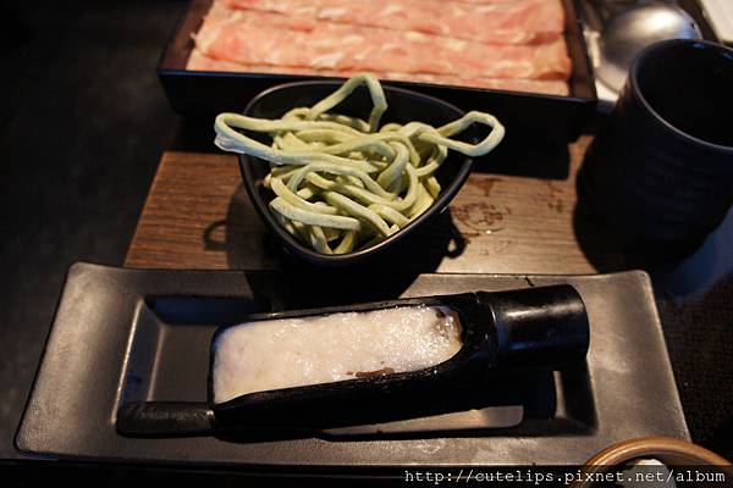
Tell me how wide the black bowl seen at (362, 109) is. [centimeters] Digits only. -> 11.0
Tell me the distance from the viewpoint to the black bowl seen at (362, 109). [centimeters] Digits only. -> 32.8
Longest visible extent of the black serving tray seen at (187, 312)? [centimeters] Digits only. -> 27.0
What distance is the black serving tray seen at (187, 312) from the camera at? [centimeters] Digits only. -> 30.2
